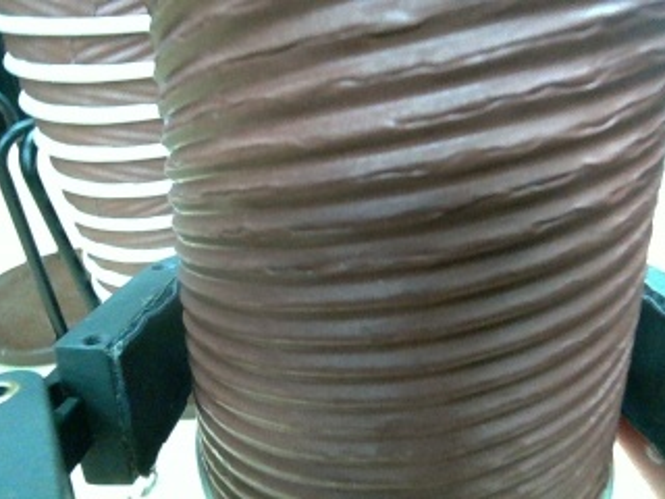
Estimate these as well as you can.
Input: What's the distance from my viewpoint to the spot at pixel (304,433)? Use centimeters. Roughly is fine. Answer in a sentence.
Output: The distance between the lens and the spot at pixel (304,433) is 6 cm.
Input: How far does the spot at pixel (142,146) lie from the point of view of this shot? Use centimeters. Roughly is fine. Answer in a sentence.
Output: The range from the camera to the spot at pixel (142,146) is 16 cm.
Input: Which lies at the greater depth: the spot at pixel (36,127) or the spot at pixel (424,464)? Answer in a sentence.
Output: In terms of distance to the camera, between the spot at pixel (36,127) and the spot at pixel (424,464) the larger belongs to the spot at pixel (36,127).
Input: the depth at the spot at pixel (40,100)? Use centimeters. Roughly is fine. Answer in a sentence.
Output: The spot at pixel (40,100) is at a depth of 16 cm.
Input: Tell me which of the spot at pixel (431,21) and the spot at pixel (61,387) is more distant from the lens. Answer in a sentence.
Output: Of the spot at pixel (431,21) and the spot at pixel (61,387), the one with the larger depth is the spot at pixel (61,387).
Input: Find the distance between the spot at pixel (304,433) and the spot at pixel (36,127). Use centimeters. Roughly is fine. Answer in a sentence.
Output: Between the spot at pixel (304,433) and the spot at pixel (36,127), the distance is 17 cm.
Input: Can you estimate how far the spot at pixel (40,100) is from the spot at pixel (431,21)? Use centimeters. Roughly is fine. Answer in a sentence.
Output: The estimated distance from the spot at pixel (40,100) to the spot at pixel (431,21) is 16 cm.
